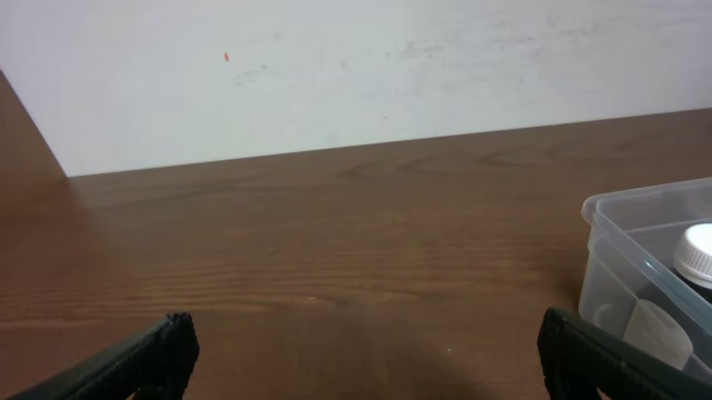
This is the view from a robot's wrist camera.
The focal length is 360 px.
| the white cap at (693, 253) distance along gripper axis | 77 millimetres |
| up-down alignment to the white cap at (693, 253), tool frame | down 29 millimetres |
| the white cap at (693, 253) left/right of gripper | right |
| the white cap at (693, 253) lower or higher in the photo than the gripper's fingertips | higher |
